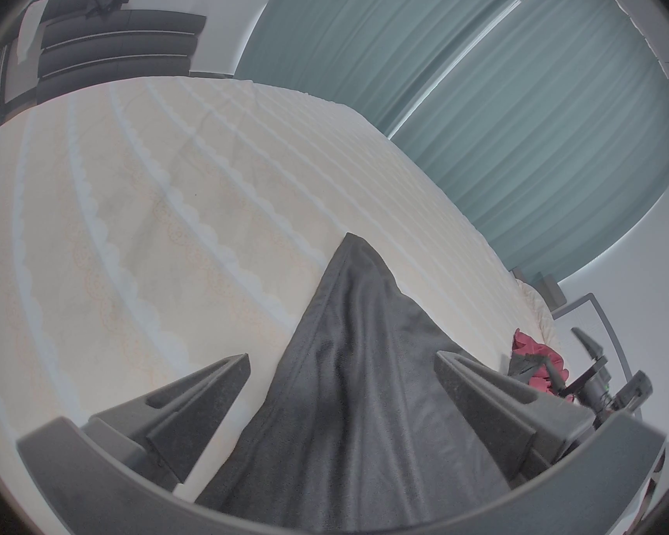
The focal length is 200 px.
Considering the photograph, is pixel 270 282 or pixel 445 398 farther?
pixel 445 398

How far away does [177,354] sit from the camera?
10.7cm

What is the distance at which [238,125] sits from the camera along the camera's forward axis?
0.278 metres

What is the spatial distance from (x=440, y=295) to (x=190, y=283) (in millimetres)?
361

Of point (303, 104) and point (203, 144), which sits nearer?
point (203, 144)

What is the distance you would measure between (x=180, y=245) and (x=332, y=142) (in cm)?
44.8

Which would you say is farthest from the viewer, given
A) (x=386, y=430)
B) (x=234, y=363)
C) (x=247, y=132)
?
(x=247, y=132)

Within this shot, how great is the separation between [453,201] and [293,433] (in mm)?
1556

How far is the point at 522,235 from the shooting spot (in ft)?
3.763

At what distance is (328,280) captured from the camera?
0.208 meters

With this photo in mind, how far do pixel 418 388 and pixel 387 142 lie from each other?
3.462 feet

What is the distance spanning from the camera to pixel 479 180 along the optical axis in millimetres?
1105

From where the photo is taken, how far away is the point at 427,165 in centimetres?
121.3

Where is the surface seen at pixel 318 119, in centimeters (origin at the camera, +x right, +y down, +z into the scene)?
(-5.0, -44.1, 51.8)

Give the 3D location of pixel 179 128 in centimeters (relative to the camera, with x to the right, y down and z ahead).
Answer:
(-21.9, -19.2, 20.4)

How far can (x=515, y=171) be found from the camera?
951 millimetres

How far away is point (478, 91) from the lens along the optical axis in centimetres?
79.5

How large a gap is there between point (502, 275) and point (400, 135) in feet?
3.542

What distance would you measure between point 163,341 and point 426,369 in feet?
0.815

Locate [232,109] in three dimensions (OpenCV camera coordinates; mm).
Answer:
(-198, -298, 297)

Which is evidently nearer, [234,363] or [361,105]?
[234,363]

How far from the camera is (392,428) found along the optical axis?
0.150 metres

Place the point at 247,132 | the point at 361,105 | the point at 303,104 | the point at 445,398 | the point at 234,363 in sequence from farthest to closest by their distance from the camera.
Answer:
the point at 361,105, the point at 303,104, the point at 247,132, the point at 445,398, the point at 234,363
